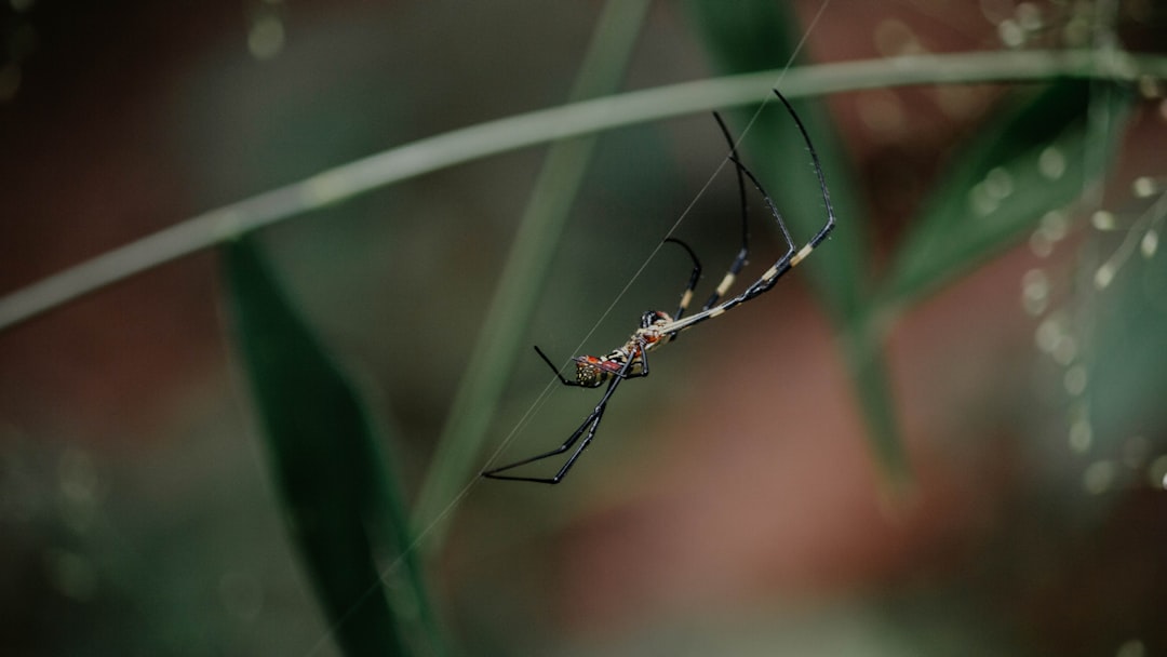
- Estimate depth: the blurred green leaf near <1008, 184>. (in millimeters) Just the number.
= 297
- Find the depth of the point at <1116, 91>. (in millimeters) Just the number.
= 281
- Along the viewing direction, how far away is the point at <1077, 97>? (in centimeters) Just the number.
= 29.1
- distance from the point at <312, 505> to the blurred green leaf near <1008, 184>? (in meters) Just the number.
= 0.158
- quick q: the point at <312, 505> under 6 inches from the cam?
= No
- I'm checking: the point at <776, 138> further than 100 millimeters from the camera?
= Yes
